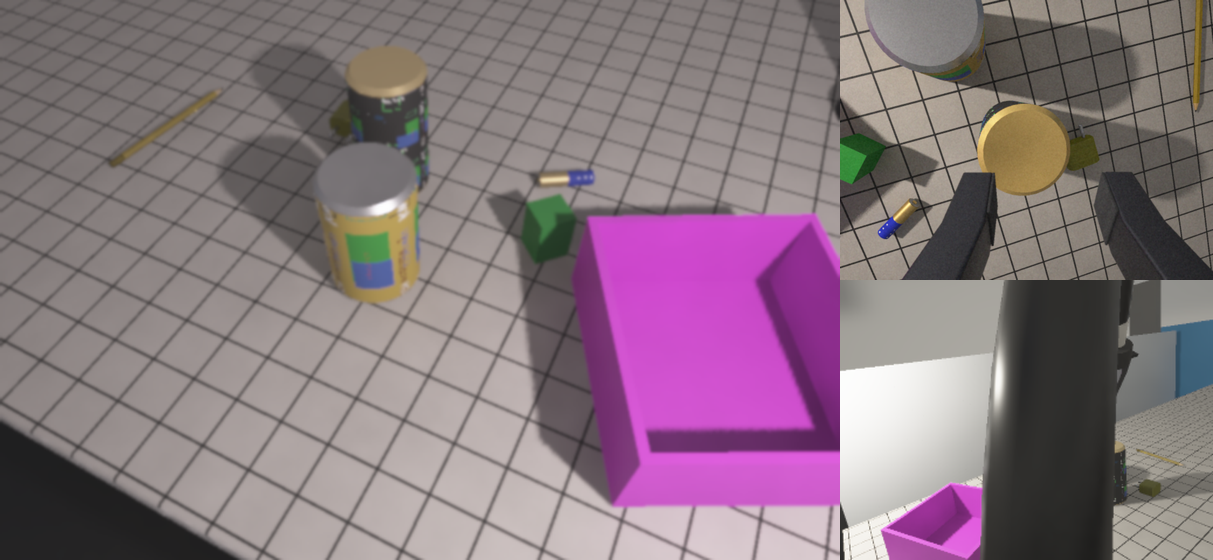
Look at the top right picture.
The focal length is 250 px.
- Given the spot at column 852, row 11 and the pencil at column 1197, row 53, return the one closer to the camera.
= spot at column 852, row 11
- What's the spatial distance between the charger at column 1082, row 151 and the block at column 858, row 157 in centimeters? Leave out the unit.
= 22.3
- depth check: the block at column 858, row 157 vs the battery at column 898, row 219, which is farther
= battery
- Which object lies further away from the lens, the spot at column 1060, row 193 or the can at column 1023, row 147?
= spot at column 1060, row 193
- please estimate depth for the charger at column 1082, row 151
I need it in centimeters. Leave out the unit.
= 28.5
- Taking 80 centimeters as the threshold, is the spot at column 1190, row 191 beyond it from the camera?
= no
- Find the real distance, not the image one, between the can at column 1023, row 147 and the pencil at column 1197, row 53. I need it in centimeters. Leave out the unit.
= 27.1
